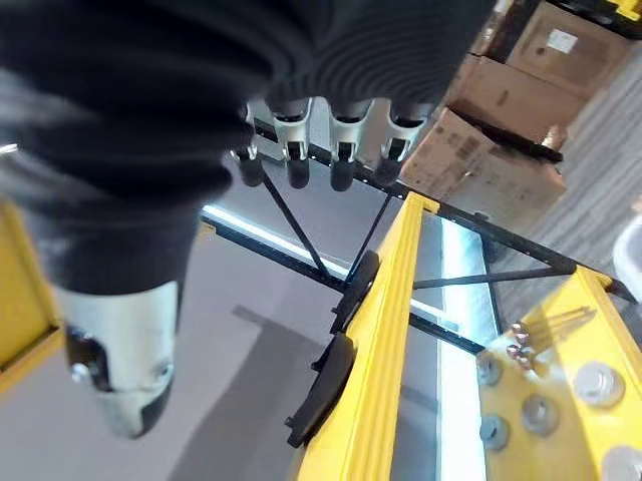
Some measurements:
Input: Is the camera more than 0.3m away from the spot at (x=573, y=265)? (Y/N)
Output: Y.
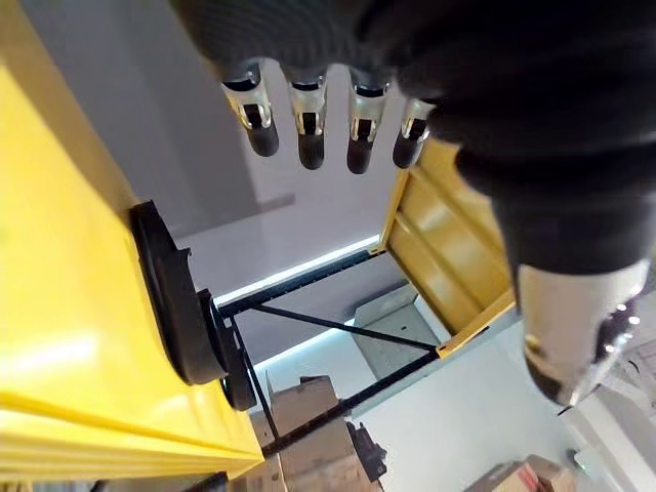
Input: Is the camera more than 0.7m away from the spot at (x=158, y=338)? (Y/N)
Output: N.
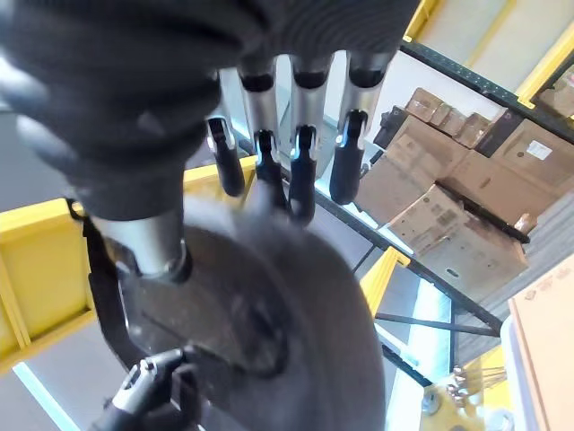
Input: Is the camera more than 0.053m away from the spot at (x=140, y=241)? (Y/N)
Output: Y.
